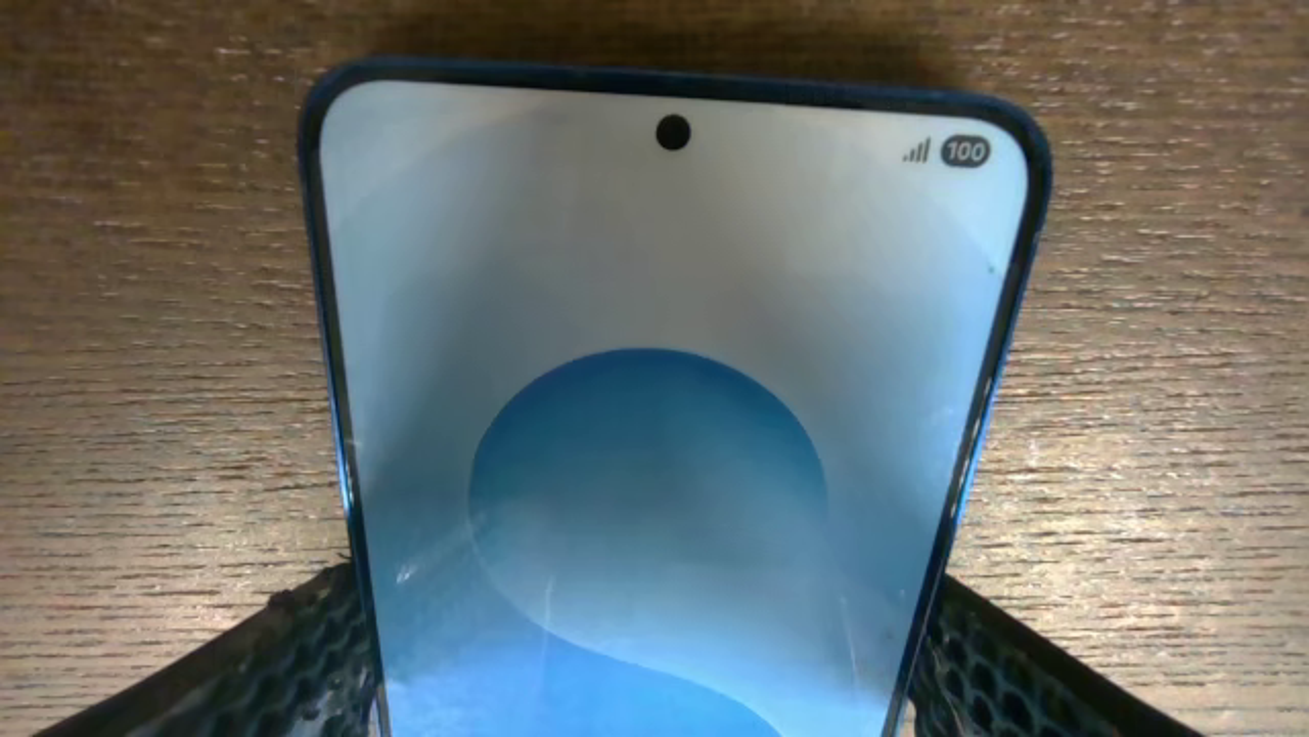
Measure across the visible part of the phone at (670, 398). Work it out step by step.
Actual size ≈ 7.3 cm
Opposite edges: (332, 398), (990, 398)
Size in the image = 990 − 332 = 658 px
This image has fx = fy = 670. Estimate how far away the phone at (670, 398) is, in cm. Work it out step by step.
Depth = focal length × actual size / size in the image = 670 × 7.3 / 658 = 7.4 cm
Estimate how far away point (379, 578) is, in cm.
8.3
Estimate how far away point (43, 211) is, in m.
0.08
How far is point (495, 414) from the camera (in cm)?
7.4
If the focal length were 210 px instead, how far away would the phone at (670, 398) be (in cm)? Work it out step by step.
Depth = focal length × actual size / size in the image = 210 × 7.3 / 658 = 2.3 cm
